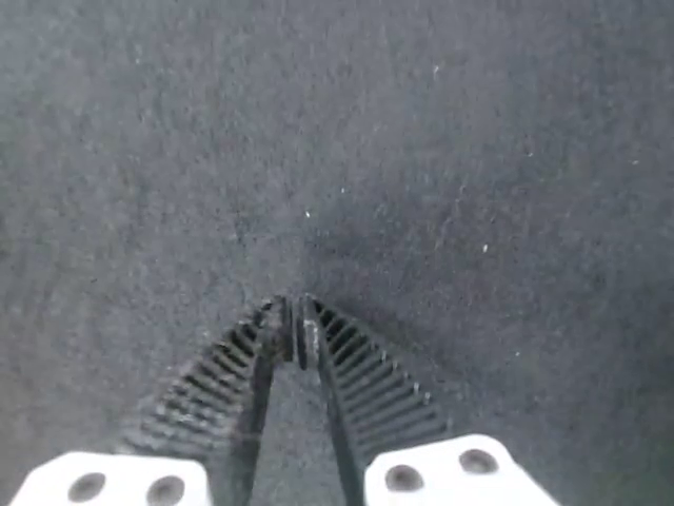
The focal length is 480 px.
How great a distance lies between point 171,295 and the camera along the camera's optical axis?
13.0cm

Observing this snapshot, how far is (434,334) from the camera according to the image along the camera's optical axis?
0.424ft

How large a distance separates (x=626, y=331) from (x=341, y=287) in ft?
0.254

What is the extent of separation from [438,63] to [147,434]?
0.106 metres

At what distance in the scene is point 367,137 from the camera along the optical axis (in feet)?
0.409

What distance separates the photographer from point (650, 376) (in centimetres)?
13.1

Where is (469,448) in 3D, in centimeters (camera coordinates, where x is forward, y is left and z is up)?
(7.7, -2.2, -3.2)

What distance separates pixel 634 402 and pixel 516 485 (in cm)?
8.2

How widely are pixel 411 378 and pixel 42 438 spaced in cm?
11.0

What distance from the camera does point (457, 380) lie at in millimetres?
131

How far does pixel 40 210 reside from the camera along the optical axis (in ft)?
0.420

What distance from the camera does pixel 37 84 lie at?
0.405ft

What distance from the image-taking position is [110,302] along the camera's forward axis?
13.1 centimetres

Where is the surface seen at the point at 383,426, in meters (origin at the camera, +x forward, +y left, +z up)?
(0.085, -0.009, -0.032)

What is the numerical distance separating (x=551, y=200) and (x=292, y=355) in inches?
3.11

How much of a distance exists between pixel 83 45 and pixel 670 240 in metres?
0.160

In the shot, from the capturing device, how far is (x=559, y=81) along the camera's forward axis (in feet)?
0.401

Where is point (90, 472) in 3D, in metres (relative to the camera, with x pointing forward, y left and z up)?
(0.072, 0.036, -0.034)
